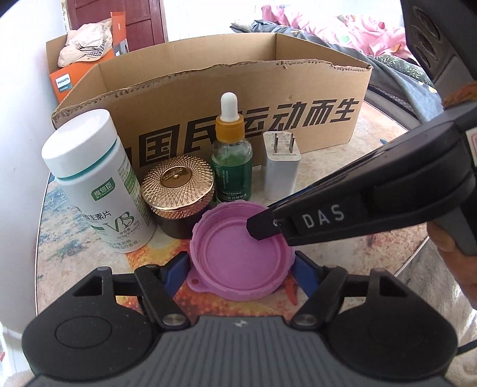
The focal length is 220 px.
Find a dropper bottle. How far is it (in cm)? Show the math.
Pixel: (232, 153)
Endpoints: (212, 147), (251, 147)
Size in pixels = 251 − 212 = 39 px
Real size ≈ 3.0 cm
Depth = focal length × real size / size in pixels = 220 × 3.0 / 39 = 16.9 cm
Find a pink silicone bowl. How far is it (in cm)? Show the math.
Pixel: (235, 266)
Endpoints: (191, 239), (293, 262)
Size in pixels = √((293 − 191)² + (262 − 239)²) = 105 px
Real size ≈ 6.6 cm
Depth = focal length × real size / size in pixels = 220 × 6.6 / 105 = 13.8 cm
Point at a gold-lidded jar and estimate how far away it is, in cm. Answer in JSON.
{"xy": [178, 188], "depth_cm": 15.6}
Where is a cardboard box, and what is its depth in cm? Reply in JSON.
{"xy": [161, 93], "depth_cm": 13.8}
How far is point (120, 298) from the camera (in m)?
0.141
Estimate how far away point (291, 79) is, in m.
0.168
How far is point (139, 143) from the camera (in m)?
0.161
